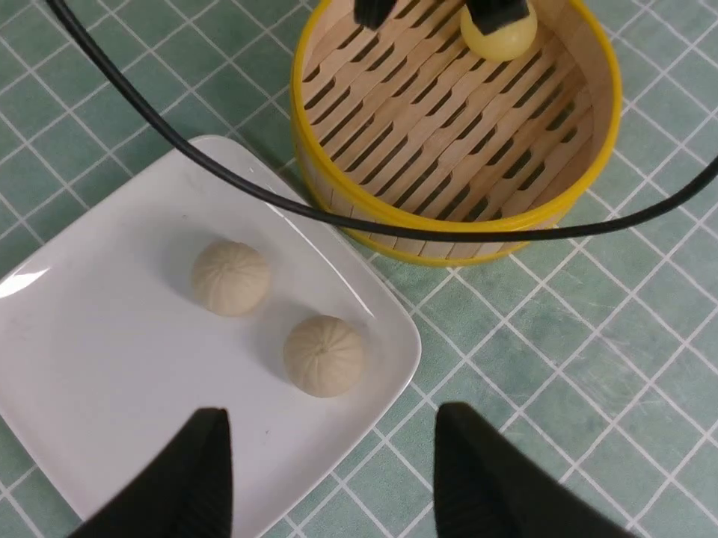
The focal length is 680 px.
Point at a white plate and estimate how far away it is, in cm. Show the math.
Pixel: (101, 357)
Endpoints: (47, 476), (339, 236)
Span in the image = √((339 − 47)² + (476 − 236)²) = 378 px
Actual span ≈ 24.7 cm
Distance from the camera = focal length × actual span ÷ span in the image = 680 × 24.7 ÷ 378 = 44.4 cm
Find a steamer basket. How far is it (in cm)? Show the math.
Pixel: (454, 143)
Endpoints: (293, 115), (619, 115)
Span in the image = 619 − 293 = 326 px
Actual span ≈ 21.8 cm
Distance from the camera = focal length × actual span ÷ span in the image = 680 × 21.8 ÷ 326 = 45.5 cm
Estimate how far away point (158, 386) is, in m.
0.458
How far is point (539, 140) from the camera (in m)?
0.490
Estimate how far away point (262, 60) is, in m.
0.544
